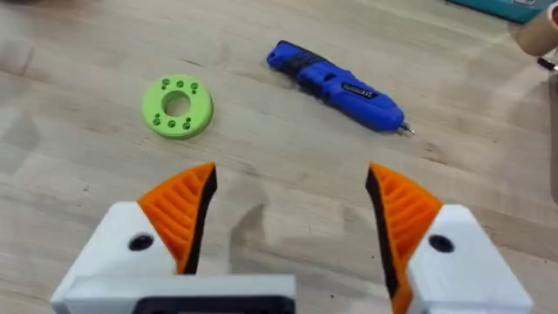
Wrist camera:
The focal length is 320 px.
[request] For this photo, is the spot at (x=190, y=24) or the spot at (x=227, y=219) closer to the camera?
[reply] The spot at (x=227, y=219).
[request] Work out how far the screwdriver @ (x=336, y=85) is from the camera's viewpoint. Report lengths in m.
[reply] 0.435 m.
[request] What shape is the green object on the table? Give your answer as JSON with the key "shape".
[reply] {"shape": "ring"}
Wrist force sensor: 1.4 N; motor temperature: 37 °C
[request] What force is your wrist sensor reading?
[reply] My wrist force sensor reads 1.4 N.
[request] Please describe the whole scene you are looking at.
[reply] You are looking down at a light wooden tabletop with a green ring-shaped part and a blue screwdriver lying on it. Your two white and orange gripper fingers reach in from the bottom of the view. Parts of a teal object and a brown cylindrical object show near the top right corner.
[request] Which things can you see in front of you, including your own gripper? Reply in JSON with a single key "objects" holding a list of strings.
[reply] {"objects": ["green ring with small holes", "blue screwdriver", "teal object at the top edge", "brown cylindrical object at the right edge", "wooden tabletop", "white and orange gripper fingers"]}
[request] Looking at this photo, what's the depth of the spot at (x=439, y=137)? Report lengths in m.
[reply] 0.473 m.
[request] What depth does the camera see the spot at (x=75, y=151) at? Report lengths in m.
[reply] 0.423 m.
